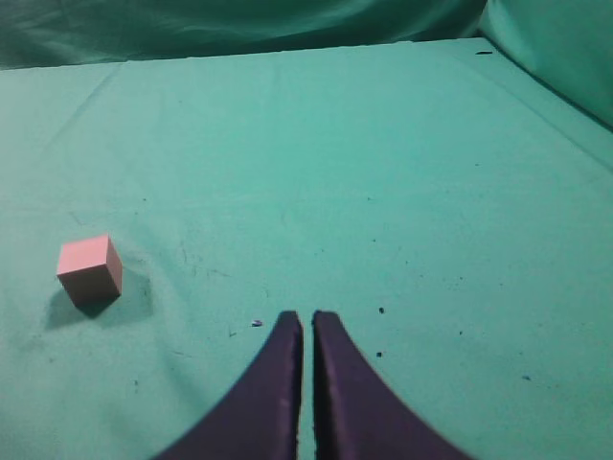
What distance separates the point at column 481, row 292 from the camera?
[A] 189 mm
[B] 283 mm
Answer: B
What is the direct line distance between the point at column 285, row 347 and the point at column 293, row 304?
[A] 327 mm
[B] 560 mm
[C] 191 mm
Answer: C
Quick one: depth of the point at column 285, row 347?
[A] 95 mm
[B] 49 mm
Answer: A
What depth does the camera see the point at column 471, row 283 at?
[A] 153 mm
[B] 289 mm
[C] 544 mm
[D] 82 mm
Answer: B
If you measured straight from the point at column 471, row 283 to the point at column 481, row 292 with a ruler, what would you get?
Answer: 8 mm
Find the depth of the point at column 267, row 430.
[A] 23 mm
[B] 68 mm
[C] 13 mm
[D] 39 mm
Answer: B
